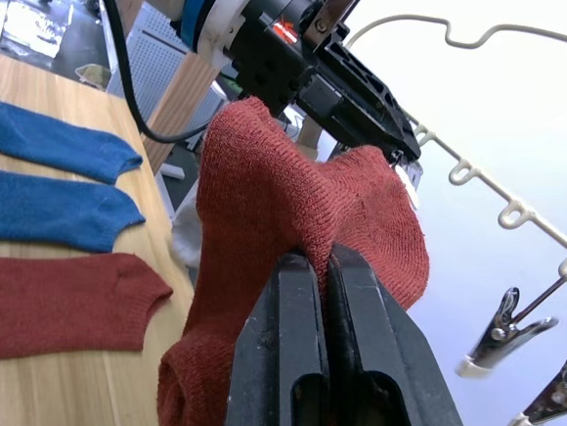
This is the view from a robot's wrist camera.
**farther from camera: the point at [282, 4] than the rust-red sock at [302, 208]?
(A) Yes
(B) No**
A

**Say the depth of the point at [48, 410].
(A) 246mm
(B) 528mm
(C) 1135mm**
A

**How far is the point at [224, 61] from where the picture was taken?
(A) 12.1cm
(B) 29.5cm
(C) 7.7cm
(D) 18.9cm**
D

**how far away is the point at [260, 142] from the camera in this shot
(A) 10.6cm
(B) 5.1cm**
A

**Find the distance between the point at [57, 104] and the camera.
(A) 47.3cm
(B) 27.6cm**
A

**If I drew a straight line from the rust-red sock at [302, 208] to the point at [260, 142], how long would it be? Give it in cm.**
2.3cm

